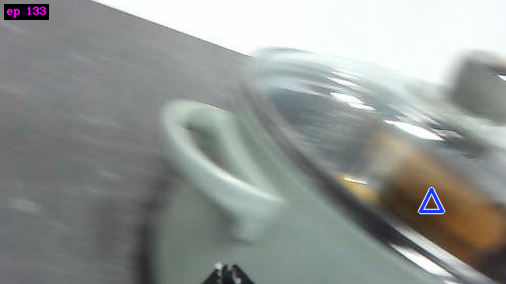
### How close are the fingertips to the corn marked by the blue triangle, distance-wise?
6.8 in

